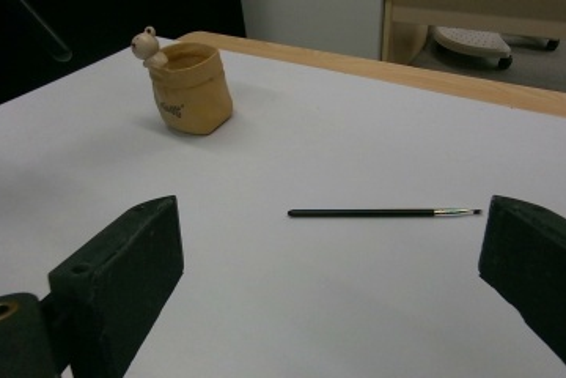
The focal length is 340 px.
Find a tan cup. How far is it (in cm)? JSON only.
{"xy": [191, 87], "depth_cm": 33.9}
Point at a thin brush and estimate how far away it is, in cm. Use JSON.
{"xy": [384, 213], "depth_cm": 27.0}
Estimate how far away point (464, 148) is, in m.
0.322
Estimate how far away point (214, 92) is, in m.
0.356
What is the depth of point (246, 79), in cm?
46.9
